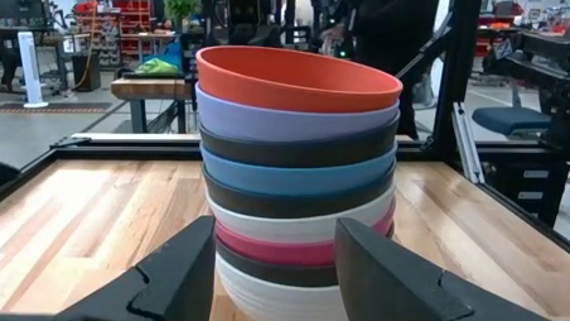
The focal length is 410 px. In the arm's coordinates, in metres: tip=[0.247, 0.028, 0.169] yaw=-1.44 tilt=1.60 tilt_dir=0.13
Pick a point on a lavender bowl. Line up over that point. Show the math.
Lavender bowl: pixel (235, 120)
Spot straight below the gripper: below the picture
Error right in the picture ≈ -0.017 m
Error up in the picture ≈ 0.147 m
Picture right, in the arm's axes = (cos(yaw), sin(yaw)) = (cos(-1.44), sin(-1.44)) = (0.130, -0.991)
Picture up, in the arm's axes = (-sin(yaw), cos(yaw)) = (0.991, 0.130)
Move = error right × picture right + error up × picture up = -0.017 × (0.130, -0.991) + 0.147 × (0.991, 0.130) = (0.143, 0.036) m
New position = tip + move = (0.247, 0.028) + (0.143, 0.036) = (0.390, 0.064) m
Length of the move = √(0.143² + 0.036²) = 0.147 m
Lined up to begin with (within 0.02 m)? 0.147 ≥ 0.02, so no
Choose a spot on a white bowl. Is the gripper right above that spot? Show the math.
White bowl: pixel (296, 310)
Spot straight below the gripper: below the picture
Error right in the picture ≈ 0.024 m
Error up in the picture ≈ 0.139 m
Picture right, in the arm's axes = (cos(yaw), sin(yaw)) = (cos(-1.44), sin(-1.44)) = (0.130, -0.991)
Picture up, in the arm's axes = (-sin(yaw), cos(yaw)) = (0.991, 0.130)
Move = error right × picture right + error up × picture up = 0.024 × (0.130, -0.991) + 0.139 × (0.991, 0.130) = (0.141, -0.006) m
New position = tip + move = (0.247, 0.028) + (0.141, -0.006) = (0.388, 0.022) m
Length of the move = √(0.141² + (-0.006)²) = 0.141 m
Lined up (within 0.02 m)? 0.141 ≥ 0.02, so no
